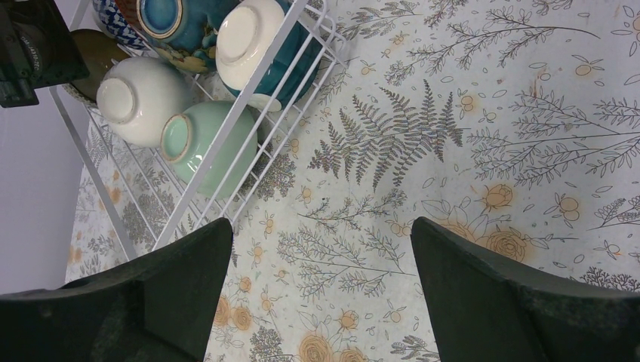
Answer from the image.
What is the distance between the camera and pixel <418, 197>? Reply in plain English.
Pixel <418, 197> sits 28.7 centimetres from the camera.
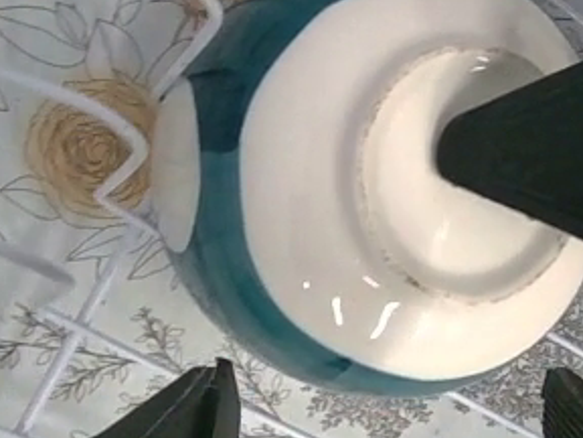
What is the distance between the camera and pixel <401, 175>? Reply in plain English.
Pixel <401, 175> sits 17.7 centimetres from the camera.
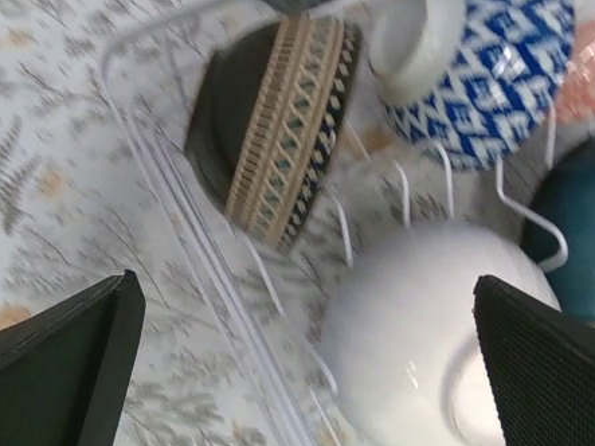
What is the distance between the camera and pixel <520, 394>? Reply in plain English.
Pixel <520, 394> sits 11.5 centimetres from the camera.
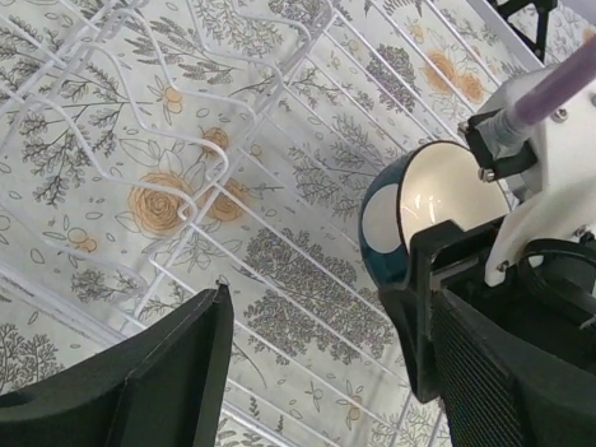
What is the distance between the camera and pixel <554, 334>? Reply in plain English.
Pixel <554, 334> sits 19.9 centimetres from the camera.
